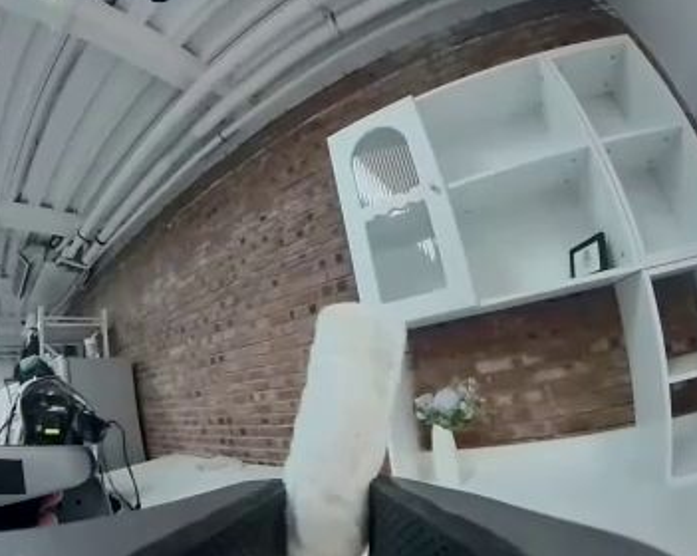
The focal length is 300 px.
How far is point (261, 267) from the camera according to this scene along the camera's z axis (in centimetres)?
144.2

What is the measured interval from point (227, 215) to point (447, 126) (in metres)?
1.219

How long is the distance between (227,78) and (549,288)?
67.03 inches

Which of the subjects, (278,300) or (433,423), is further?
(278,300)

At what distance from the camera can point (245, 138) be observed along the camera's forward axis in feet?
5.443

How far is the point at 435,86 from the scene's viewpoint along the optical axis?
45.86 inches

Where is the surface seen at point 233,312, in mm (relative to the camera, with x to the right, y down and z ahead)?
(-601, 171, 1493)

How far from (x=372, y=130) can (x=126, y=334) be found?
2.420 m

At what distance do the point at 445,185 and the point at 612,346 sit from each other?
0.703 metres

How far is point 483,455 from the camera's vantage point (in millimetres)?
787

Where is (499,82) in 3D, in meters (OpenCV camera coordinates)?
(0.442, -0.590, 0.786)

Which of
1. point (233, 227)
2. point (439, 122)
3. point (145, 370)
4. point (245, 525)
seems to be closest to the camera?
point (245, 525)

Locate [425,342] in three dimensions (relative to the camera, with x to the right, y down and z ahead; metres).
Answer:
(0.273, 0.221, 1.016)

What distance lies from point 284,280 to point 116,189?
1.350 m

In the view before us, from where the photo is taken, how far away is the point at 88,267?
231.2 cm

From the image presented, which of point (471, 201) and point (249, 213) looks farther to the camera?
point (249, 213)

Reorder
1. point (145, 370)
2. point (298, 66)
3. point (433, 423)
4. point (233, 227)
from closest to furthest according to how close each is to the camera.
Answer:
point (433, 423) → point (298, 66) → point (233, 227) → point (145, 370)

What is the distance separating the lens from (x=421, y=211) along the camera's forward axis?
0.780 meters

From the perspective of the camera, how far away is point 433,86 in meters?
1.169

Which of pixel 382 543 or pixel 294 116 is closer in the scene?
pixel 382 543

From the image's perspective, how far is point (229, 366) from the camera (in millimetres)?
1458

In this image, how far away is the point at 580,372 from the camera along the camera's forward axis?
0.769 m

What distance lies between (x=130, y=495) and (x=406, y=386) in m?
1.273
